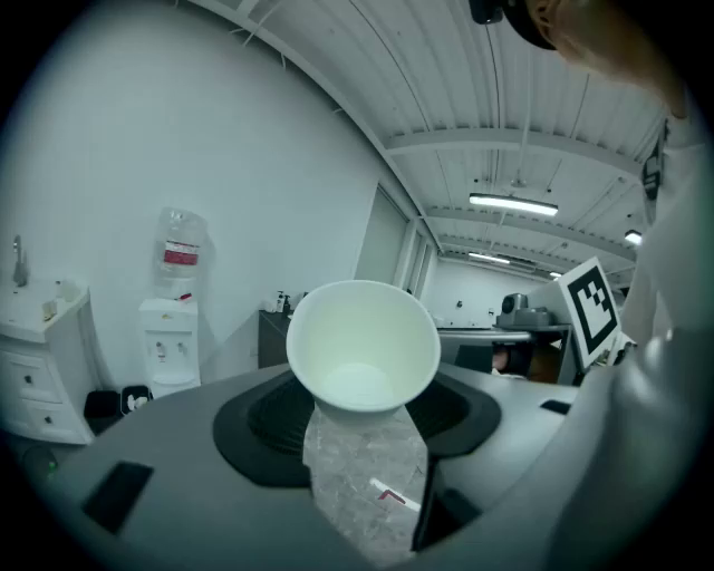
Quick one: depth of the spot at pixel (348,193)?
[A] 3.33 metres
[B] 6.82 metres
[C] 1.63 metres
[C]
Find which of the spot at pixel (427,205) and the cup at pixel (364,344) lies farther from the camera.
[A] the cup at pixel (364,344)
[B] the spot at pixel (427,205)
[B]
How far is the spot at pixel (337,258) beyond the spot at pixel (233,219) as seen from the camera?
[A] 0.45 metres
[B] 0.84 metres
[B]
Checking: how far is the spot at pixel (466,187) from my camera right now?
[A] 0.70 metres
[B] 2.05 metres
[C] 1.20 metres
[B]
